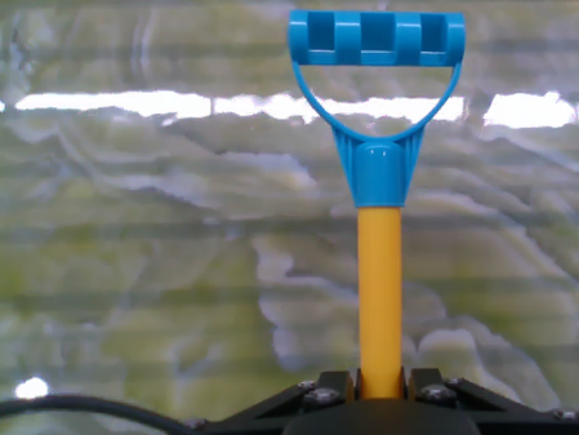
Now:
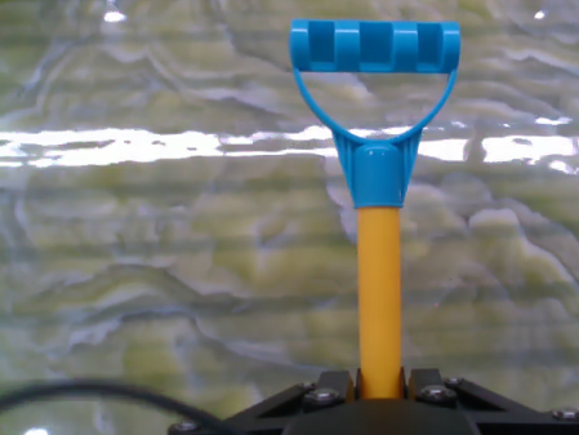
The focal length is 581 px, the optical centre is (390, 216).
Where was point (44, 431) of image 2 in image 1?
out of view
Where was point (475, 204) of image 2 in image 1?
[425, 326]
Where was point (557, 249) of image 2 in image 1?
[515, 383]
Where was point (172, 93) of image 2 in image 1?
[83, 183]
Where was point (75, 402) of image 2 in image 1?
out of view
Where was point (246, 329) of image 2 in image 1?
out of view
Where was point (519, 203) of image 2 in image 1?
[475, 324]
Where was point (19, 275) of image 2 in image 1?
out of view
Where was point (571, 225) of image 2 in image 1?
[533, 353]
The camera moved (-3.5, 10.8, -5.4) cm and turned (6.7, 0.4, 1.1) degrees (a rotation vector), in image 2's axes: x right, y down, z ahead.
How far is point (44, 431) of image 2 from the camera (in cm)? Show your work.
Match in image 1: out of view, so can't triangulate
Estimated depth ≈ 31.1 cm
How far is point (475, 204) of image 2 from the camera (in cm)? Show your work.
Match in image 1: (425, 326)
Lens distortion: small
Without the rotation = (425, 326) rotated by (-6.7, -0.4, -1.1) degrees = (425, 398)
Parallax in y = 398 − 204 = 194 px
Pixels from centre = 398 − 216 = 182 px
Depth = (focal length × move down − pixels from centre × move ahead) ÷ parallax = (581 × 10.8 − 182 × (-5.4)) ÷ 194 = (6274.8 − (-982.8)) ÷ 194 = 7257.6 ÷ 194 = 37.4 cm
